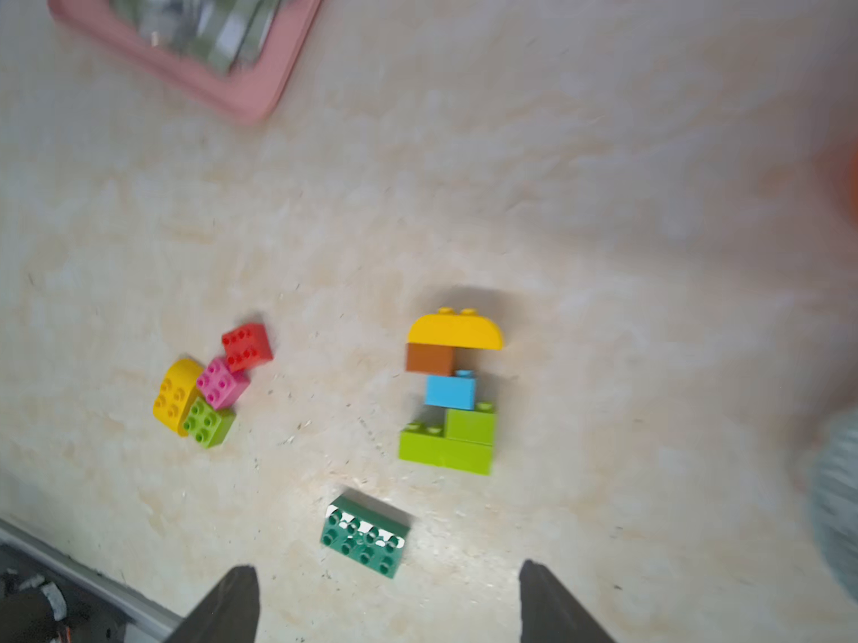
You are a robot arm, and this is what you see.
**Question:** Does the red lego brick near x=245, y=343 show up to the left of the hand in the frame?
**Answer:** yes

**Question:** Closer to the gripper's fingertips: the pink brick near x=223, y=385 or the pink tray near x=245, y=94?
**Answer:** pink brick

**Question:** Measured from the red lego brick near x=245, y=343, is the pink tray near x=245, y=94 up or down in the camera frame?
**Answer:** up

